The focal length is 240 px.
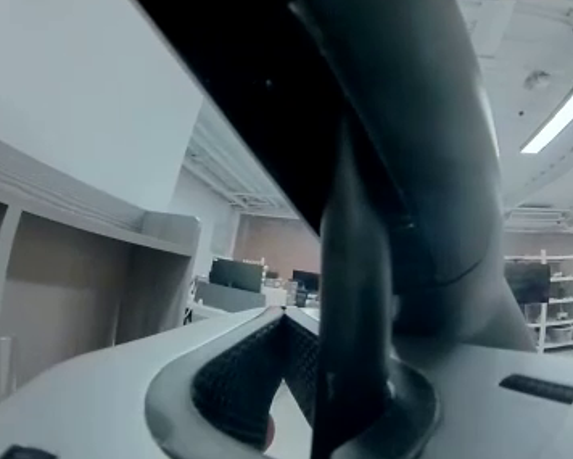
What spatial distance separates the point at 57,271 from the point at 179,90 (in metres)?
0.421

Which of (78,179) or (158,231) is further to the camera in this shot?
(158,231)

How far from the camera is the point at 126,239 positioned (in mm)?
239

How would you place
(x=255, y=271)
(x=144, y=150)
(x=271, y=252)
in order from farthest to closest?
(x=271, y=252) > (x=255, y=271) > (x=144, y=150)

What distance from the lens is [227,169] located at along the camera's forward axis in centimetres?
390.8

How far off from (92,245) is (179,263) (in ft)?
0.455

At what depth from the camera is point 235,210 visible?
5.356m

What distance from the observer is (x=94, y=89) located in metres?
0.267

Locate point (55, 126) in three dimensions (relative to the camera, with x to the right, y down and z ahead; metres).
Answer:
(-0.306, -0.124, 0.227)

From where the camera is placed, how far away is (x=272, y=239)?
4957 millimetres

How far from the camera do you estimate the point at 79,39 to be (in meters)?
0.214

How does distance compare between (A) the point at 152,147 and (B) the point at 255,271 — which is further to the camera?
(B) the point at 255,271

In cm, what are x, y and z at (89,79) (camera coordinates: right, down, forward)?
(-29.1, -20.9, 25.3)

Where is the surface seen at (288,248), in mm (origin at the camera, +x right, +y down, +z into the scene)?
(48, 383, 4803)

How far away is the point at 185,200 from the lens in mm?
4059

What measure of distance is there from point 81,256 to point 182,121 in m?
0.353

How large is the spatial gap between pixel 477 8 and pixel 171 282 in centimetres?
204.5

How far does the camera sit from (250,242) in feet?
16.585

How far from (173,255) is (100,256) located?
11.9 centimetres

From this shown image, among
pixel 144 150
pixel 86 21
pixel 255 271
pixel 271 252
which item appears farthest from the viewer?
pixel 271 252

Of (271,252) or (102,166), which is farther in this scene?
(271,252)

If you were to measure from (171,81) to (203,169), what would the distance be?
12.735 feet

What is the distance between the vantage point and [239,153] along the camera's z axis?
3.373 meters
